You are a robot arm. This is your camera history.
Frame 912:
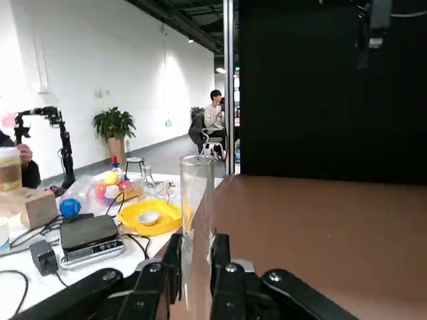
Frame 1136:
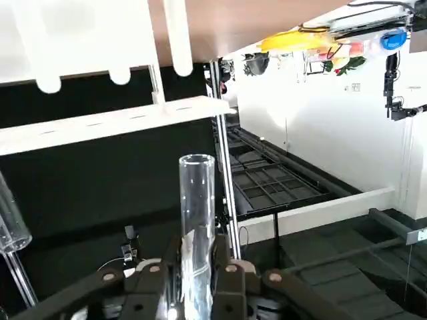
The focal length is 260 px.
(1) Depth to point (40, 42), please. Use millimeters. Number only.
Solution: 107
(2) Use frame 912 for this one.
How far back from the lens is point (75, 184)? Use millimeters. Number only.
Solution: 947
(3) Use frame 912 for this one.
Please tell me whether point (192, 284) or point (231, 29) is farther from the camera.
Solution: point (231, 29)
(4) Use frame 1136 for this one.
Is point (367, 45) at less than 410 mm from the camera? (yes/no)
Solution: no
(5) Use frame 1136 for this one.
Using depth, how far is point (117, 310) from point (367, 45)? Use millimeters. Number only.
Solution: 988
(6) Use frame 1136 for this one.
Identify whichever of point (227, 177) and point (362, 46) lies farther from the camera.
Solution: point (227, 177)
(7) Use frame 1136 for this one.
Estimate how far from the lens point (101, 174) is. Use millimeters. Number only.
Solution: 1305
